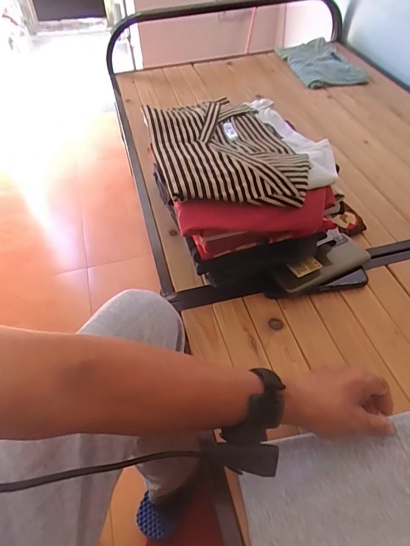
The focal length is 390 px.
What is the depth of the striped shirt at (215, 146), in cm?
62.5
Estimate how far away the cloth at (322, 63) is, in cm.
125.1
